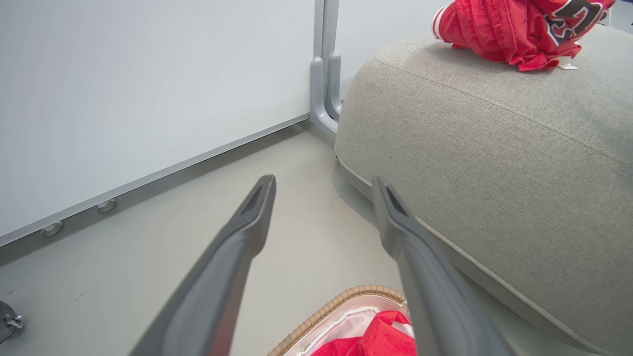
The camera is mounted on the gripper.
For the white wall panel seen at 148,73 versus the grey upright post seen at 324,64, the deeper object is the grey upright post.
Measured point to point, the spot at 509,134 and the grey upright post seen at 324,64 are 0.483 m apart.
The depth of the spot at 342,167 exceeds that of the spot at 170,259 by 0.097 m.
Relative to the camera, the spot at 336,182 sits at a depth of 0.579 m.
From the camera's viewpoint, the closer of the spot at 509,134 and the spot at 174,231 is the spot at 509,134.
